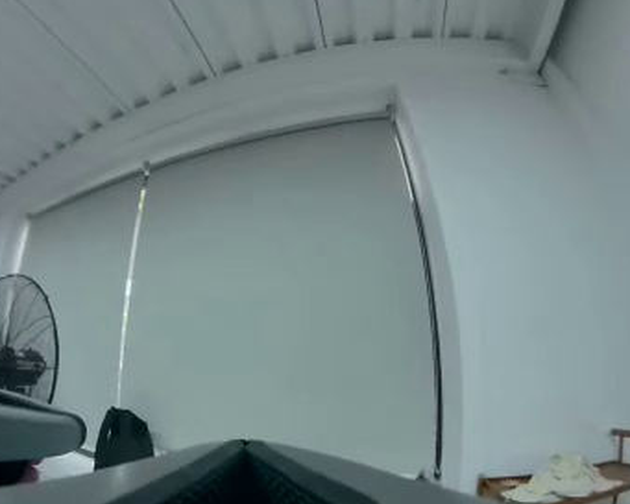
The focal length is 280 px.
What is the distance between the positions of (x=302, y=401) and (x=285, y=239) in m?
0.85

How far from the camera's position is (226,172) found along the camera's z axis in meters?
1.77

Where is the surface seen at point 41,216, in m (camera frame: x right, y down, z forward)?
(-2.745, -0.511, 2.051)

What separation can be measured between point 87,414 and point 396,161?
2571 mm

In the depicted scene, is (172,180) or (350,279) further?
(172,180)

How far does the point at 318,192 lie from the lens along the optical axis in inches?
63.49

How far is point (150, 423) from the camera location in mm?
1207

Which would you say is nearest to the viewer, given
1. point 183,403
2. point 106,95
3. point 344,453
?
point 344,453

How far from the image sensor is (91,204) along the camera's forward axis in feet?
6.34

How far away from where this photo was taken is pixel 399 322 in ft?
4.28

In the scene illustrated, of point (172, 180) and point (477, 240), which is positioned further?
point (172, 180)

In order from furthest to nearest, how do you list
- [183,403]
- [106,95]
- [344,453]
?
[106,95] > [183,403] > [344,453]

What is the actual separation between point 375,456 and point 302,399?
0.44 meters

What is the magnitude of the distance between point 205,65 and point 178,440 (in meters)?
2.40

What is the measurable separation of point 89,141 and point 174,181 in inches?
39.13

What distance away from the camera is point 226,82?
1760mm

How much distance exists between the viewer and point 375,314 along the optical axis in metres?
1.33

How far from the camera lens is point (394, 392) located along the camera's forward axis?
1.19 meters

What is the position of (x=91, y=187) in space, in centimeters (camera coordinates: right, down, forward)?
(-190.8, -66.3, 197.7)

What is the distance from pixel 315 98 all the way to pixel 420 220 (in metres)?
0.98

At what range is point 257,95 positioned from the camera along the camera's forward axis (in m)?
1.66

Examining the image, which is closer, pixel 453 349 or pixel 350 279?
pixel 453 349

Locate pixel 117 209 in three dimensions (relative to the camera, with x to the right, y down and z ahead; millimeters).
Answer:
(-1502, -392, 1840)
